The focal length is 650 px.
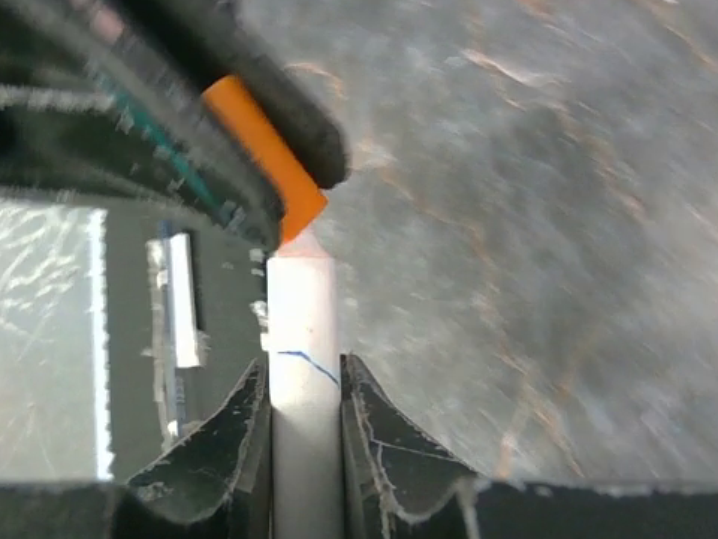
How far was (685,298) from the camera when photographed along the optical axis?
0.182 metres

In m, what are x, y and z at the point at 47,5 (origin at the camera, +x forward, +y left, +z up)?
(0.106, 0.052, 0.044)

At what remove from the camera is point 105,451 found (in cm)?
31.7

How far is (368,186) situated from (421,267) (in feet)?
0.144

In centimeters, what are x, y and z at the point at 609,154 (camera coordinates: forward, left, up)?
(20.5, -7.7, 3.5)

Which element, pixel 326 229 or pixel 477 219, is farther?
pixel 326 229

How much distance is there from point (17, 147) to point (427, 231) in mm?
144

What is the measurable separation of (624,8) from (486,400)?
132mm

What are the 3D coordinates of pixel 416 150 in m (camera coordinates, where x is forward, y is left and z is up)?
(0.249, -0.021, 0.045)

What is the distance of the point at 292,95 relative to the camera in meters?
0.115

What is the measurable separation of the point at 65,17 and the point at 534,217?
0.504 feet

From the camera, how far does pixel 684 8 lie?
0.202m

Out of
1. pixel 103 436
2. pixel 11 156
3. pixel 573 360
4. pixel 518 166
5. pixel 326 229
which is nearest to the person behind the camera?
pixel 11 156

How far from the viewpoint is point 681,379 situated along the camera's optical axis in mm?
178

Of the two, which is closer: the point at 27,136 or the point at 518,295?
the point at 27,136

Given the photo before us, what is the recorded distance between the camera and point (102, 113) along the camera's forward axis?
0.119m

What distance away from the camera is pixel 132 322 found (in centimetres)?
32.7

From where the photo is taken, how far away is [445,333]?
0.733 feet

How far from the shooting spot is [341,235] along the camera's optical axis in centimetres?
26.2

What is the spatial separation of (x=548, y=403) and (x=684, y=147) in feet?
0.275

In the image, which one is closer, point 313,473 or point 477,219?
point 313,473

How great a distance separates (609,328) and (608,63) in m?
0.085

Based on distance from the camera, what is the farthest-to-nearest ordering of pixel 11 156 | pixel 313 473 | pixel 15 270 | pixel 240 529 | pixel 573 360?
1. pixel 15 270
2. pixel 573 360
3. pixel 11 156
4. pixel 313 473
5. pixel 240 529
